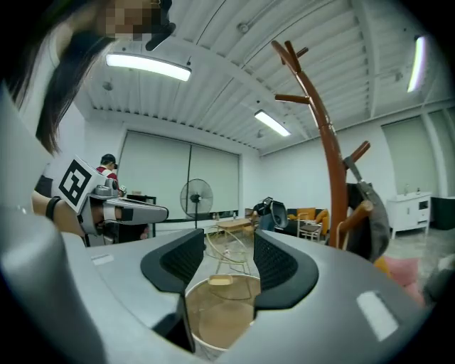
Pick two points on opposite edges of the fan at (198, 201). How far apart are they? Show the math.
Actual size ≈ 71.7 cm
Opposite edges: (186, 183), (206, 212)
Apparent size = sqrt((206 - 186)^2 + (212 - 183)^2) = 35 px
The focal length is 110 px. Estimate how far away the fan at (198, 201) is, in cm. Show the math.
Depth = focal length * actual size / apparent size = 110 * 71.7 / 35 = 225.3 cm
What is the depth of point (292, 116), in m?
1.953
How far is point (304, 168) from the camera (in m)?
2.718
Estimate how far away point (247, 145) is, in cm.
368.1
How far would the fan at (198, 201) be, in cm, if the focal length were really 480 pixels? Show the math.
Depth = focal length * actual size / apparent size = 480 * 71.7 / 35 = 983.3 cm
